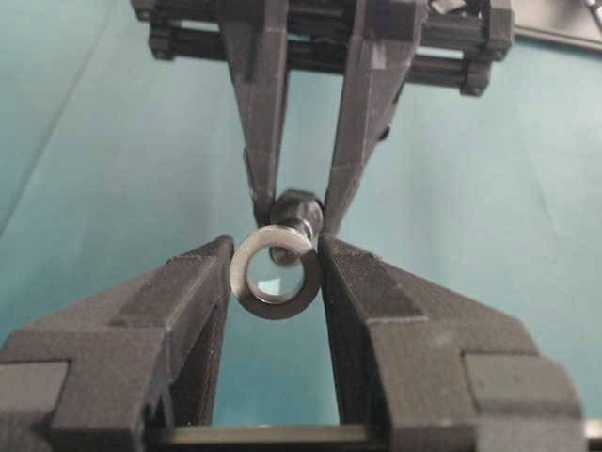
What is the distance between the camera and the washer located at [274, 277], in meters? That's 0.333 m.
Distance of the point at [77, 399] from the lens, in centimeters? Depth: 7.0 cm.
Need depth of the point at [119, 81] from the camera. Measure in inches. Around 16.6 in.
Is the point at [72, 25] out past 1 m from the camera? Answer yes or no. no
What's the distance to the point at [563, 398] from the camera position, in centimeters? Its depth is about 6.9 cm.
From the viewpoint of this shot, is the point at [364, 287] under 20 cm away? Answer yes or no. yes
